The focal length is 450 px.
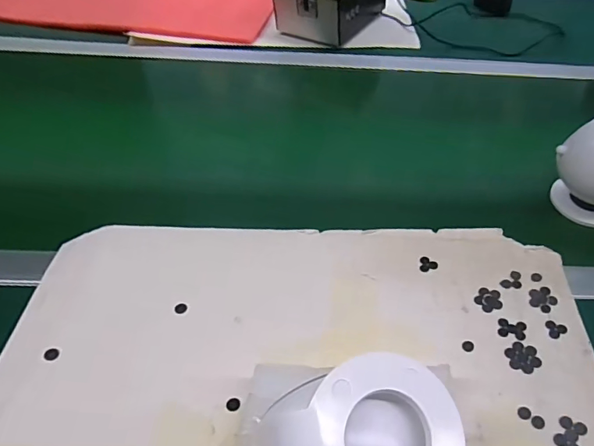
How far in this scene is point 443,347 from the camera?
0.369m

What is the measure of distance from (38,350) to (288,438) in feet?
0.917

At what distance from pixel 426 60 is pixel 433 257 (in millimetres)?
489

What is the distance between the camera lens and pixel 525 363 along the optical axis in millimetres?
350

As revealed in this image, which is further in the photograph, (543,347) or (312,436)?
(543,347)

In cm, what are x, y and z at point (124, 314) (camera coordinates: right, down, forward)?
(-14.6, 8.3, 42.7)

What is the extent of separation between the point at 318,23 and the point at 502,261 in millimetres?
530

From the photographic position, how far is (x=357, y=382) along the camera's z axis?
22.4 cm

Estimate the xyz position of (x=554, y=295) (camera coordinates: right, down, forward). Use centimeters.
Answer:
(24.6, 7.0, 39.4)

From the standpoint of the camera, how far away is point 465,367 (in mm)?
356

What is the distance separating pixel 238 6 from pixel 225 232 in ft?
2.423

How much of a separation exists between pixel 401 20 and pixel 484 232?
572 mm

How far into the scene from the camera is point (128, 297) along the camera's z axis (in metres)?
0.437

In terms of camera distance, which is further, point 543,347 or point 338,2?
point 338,2

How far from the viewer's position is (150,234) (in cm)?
48.4

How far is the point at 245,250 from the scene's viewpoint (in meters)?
0.470

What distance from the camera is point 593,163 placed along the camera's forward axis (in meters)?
0.426

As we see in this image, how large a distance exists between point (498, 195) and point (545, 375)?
109.7 centimetres

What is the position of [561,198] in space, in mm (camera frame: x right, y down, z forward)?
(317, -29, 501)

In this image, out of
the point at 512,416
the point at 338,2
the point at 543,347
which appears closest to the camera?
the point at 512,416

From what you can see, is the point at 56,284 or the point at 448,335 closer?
the point at 448,335

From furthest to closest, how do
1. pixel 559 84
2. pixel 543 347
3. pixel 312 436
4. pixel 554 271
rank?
pixel 559 84 → pixel 554 271 → pixel 543 347 → pixel 312 436

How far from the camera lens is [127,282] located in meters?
0.449
